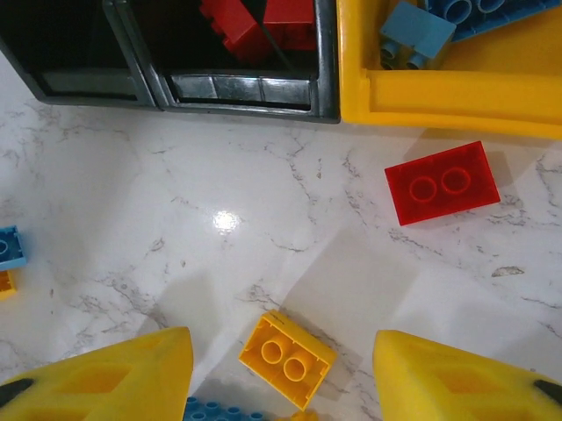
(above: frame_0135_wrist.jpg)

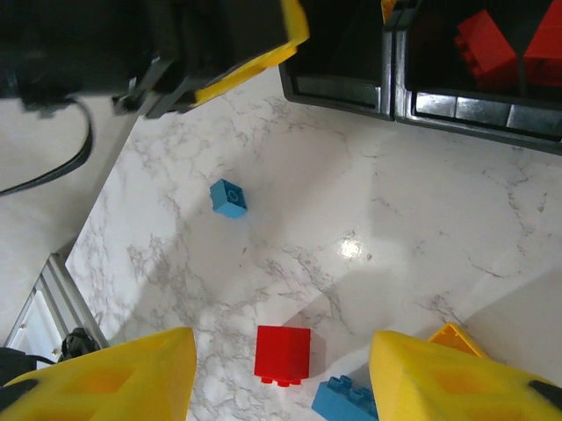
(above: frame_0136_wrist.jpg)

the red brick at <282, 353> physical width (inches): 1.7
